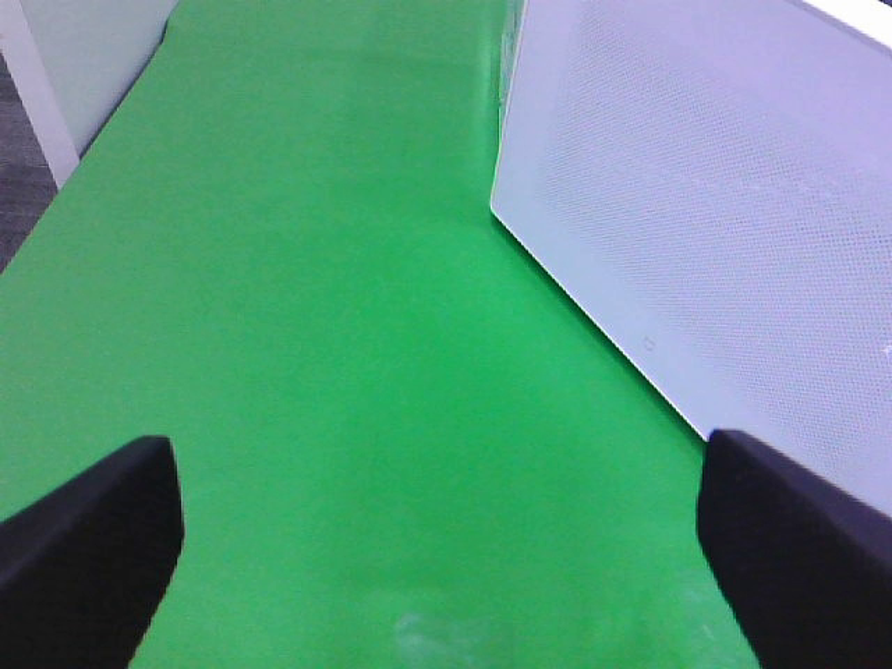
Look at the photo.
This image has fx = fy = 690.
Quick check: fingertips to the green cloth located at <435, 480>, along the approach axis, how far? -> Roughly 0.242 metres.
